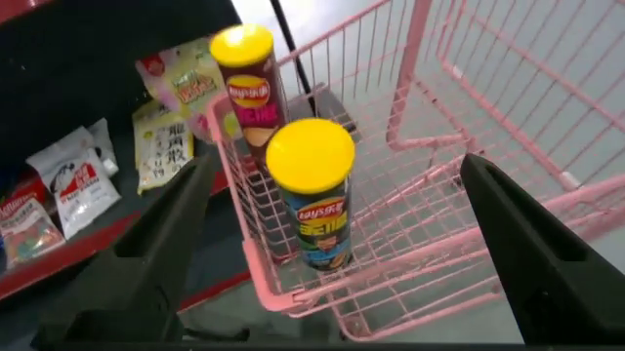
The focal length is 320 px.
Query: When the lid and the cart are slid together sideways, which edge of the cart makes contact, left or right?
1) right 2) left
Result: 2) left
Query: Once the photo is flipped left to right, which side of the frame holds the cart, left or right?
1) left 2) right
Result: 1) left
